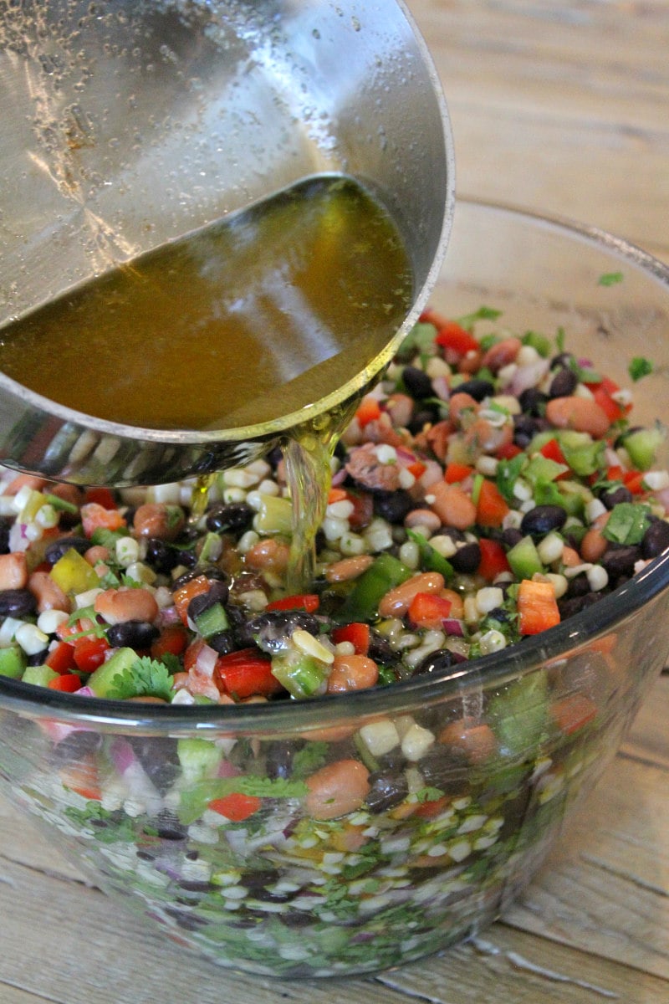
Measured across, the diced red bell pepper at pixel (246, 674) comes to 1.1 cm.
The estimated depth of the diced red bell pepper at pixel (246, 674) from the camera is 33.9 cm.
From the lens, the pinto bean at pixel (408, 592) is about 37.2 cm away.
The distance between the lens and the chopped cilantro at pixel (142, 681) is 33.7 cm.
The longest side of the pinto bean at pixel (408, 592) is approximately 1.6 cm.
